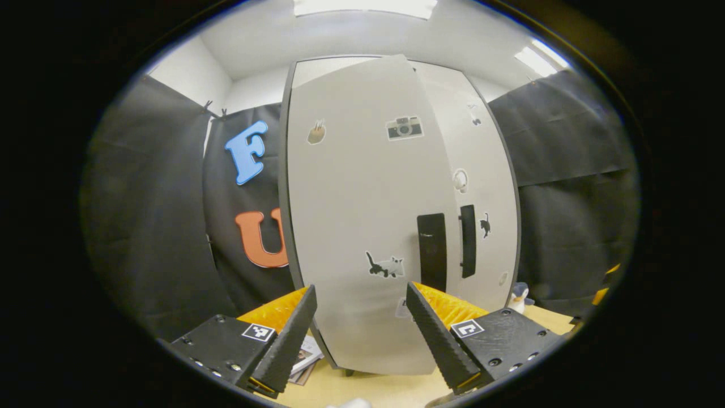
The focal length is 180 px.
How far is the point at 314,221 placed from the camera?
9.59 inches

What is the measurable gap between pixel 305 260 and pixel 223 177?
821 mm

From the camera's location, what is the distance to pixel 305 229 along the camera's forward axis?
0.246 m

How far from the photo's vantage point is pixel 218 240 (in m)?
0.659

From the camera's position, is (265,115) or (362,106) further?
(265,115)

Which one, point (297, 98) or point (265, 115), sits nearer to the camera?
point (297, 98)

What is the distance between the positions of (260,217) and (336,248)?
68.9 centimetres

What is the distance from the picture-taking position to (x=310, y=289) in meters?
0.139

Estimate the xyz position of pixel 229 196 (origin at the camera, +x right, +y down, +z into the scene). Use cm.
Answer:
(-65.2, -5.8, 72.4)

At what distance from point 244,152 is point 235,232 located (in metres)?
0.459

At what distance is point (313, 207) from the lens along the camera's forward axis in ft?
0.807

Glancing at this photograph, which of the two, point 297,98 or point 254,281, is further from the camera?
point 254,281

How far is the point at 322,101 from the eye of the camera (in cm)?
26.3

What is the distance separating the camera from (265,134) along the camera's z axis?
0.773 m

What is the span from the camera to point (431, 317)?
0.276ft

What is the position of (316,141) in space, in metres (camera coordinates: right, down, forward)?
(-0.068, -0.113, 0.255)

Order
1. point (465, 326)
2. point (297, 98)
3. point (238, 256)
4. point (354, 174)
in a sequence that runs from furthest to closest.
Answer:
1. point (238, 256)
2. point (297, 98)
3. point (354, 174)
4. point (465, 326)

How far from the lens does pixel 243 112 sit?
0.738 m

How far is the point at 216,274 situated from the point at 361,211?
2.761 feet

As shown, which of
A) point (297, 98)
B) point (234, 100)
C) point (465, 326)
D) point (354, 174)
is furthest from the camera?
point (234, 100)

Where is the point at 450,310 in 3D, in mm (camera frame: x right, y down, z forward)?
(57, 75, 87)

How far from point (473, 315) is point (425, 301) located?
0.039 meters

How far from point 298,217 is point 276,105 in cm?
93.1
